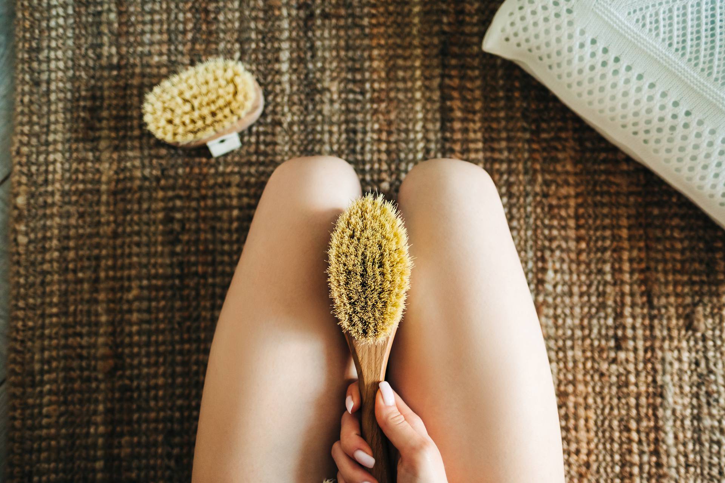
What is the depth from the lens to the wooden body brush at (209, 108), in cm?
64.4
